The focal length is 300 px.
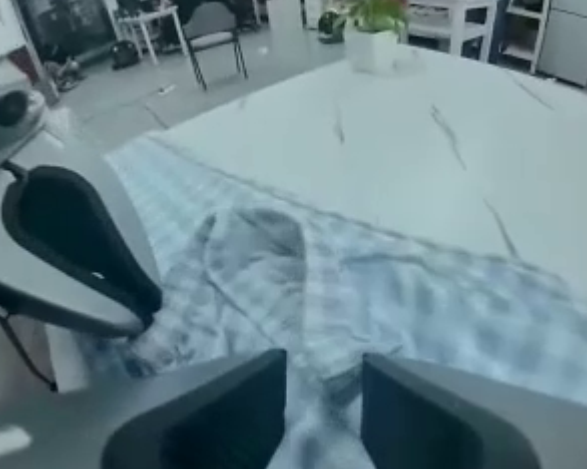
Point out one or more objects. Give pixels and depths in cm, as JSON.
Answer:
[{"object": "shirt", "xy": [503, 303], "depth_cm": 13.5}]

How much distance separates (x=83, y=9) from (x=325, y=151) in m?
7.227

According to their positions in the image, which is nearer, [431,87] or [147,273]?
[147,273]

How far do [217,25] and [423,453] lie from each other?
10.152ft

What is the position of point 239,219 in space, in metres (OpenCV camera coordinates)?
(-0.037, -0.010, 0.203)

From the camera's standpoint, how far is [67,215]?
15.1 cm

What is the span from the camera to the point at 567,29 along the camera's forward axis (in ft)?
5.462

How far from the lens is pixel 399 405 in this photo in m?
0.081

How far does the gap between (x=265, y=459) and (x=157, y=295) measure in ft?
0.344

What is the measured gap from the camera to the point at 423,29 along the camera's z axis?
1.446 metres

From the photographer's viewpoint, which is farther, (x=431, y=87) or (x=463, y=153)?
(x=431, y=87)

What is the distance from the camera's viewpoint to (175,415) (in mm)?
65

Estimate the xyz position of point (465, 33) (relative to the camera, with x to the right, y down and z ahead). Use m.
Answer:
(0.987, -1.171, 1.352)

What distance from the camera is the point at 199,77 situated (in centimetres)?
275.4

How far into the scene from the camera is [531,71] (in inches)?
85.07

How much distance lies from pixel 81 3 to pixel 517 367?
24.500 ft

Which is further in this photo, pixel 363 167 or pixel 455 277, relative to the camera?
pixel 363 167

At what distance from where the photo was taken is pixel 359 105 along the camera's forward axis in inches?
14.08
